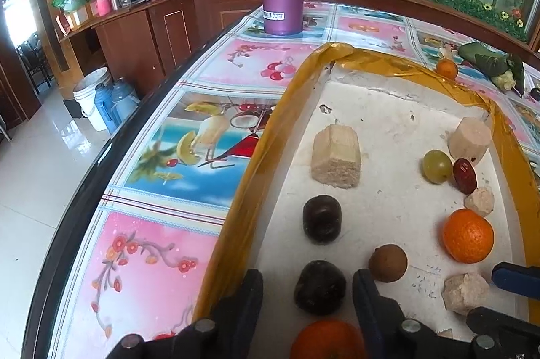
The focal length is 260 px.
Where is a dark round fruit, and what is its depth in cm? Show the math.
Location: (321, 286)
Edges: (309, 313), (332, 263)
Apparent size = √((332 − 309)² + (313 − 263)²) = 55 px
Real size ≈ 2.7 cm
Distance = focal length × real size ÷ apparent size = 260 × 2.7 ÷ 55 = 12.8 cm
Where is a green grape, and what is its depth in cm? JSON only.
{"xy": [437, 167], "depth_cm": 16.8}
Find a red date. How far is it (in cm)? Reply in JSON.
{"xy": [463, 172], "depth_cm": 16.2}
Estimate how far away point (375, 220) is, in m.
0.162
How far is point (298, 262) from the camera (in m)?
0.144
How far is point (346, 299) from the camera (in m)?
0.134
